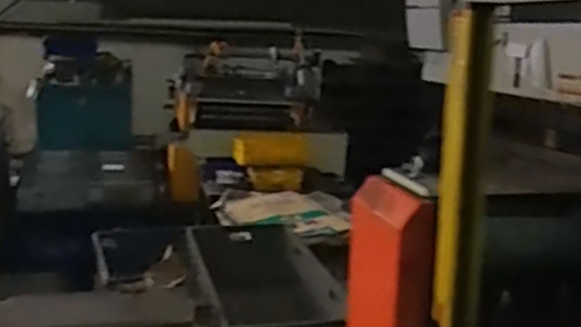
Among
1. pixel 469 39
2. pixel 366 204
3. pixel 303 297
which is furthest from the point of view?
pixel 303 297

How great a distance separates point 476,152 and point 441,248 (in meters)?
0.17

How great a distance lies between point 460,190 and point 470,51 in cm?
21.0

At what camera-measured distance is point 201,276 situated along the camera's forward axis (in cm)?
235.6

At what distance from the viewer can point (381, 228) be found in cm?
144.9

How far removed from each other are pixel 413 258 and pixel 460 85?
15.66 inches

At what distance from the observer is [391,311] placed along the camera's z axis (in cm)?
140.5

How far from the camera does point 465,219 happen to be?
45.02 inches

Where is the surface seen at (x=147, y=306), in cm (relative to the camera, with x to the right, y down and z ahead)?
(-54.4, 54.2, 282.0)

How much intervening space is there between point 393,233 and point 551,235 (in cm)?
32.6

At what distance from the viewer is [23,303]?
2627 millimetres

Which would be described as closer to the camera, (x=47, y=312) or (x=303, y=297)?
(x=303, y=297)

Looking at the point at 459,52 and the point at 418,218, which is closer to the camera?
the point at 459,52

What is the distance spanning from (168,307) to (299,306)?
2.286ft

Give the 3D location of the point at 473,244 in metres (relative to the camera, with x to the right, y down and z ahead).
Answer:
(0.285, 0.127, 1.156)

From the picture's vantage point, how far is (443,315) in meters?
1.18

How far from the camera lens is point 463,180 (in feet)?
3.71

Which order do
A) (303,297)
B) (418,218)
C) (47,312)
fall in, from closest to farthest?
(418,218) < (303,297) < (47,312)

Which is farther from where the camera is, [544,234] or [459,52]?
[544,234]

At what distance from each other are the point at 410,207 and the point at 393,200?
5.1 centimetres

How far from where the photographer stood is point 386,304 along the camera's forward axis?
1.42 metres

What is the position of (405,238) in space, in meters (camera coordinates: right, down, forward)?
(0.213, 0.139, 1.374)

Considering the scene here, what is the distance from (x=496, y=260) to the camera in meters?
1.45
